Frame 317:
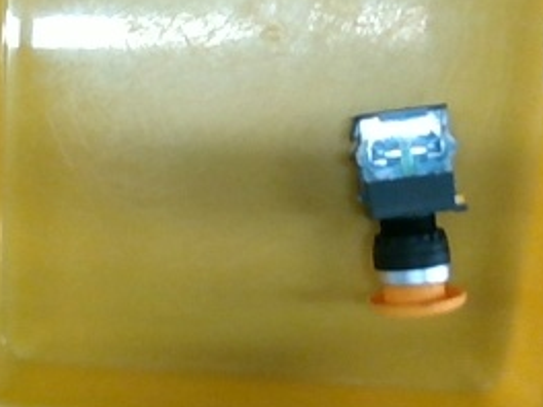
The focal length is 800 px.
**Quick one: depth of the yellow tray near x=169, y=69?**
roughly 320 mm

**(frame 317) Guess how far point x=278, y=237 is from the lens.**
roughly 330 mm

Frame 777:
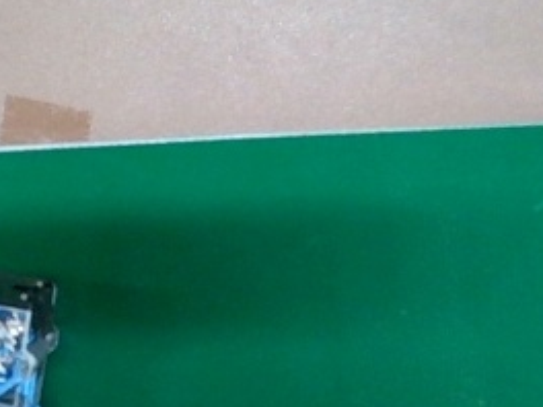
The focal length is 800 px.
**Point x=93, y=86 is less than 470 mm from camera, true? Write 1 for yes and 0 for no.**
1

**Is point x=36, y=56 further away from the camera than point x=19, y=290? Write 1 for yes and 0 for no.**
1

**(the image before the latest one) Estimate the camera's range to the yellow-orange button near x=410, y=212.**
roughly 301 mm

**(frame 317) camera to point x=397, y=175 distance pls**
roughly 301 mm

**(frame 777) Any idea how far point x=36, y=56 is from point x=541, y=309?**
roughly 173 mm

